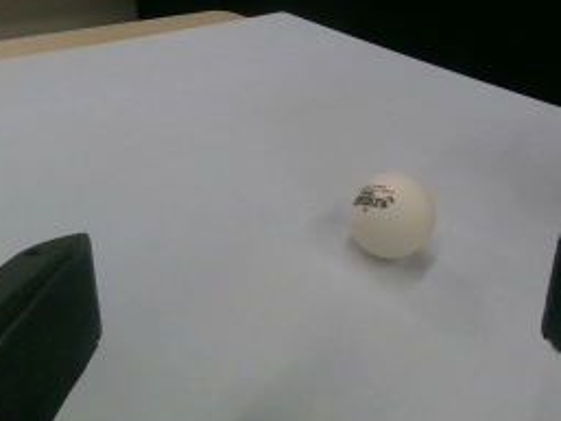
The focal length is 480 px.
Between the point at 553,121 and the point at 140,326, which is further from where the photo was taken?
the point at 553,121

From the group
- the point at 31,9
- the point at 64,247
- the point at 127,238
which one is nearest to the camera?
the point at 64,247

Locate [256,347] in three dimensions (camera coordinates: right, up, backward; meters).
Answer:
(-0.009, -0.051, -0.176)

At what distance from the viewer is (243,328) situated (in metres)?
0.183

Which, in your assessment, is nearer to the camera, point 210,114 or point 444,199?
point 444,199

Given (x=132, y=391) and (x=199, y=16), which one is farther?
(x=199, y=16)

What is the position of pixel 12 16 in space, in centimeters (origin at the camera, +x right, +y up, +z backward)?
(-77.0, 55.7, -134.9)

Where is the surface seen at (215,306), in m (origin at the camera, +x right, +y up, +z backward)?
(-0.026, -0.039, -0.189)

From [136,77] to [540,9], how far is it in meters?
0.662

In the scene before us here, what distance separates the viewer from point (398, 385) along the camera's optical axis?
0.171 metres

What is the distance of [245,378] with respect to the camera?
16.4cm

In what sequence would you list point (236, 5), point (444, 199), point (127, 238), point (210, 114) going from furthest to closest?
point (236, 5), point (210, 114), point (444, 199), point (127, 238)

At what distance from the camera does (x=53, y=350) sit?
6.9cm

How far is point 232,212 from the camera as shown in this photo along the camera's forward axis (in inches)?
9.47

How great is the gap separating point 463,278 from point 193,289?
0.126 metres

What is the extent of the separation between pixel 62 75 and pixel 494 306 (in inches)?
12.59

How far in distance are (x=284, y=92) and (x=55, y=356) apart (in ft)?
1.074

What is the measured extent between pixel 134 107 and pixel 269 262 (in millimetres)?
169

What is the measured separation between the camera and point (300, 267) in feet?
0.707

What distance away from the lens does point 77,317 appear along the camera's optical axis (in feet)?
0.252

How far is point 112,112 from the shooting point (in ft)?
1.015

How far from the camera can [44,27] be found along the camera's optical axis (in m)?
1.430

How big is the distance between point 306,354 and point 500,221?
0.503 feet
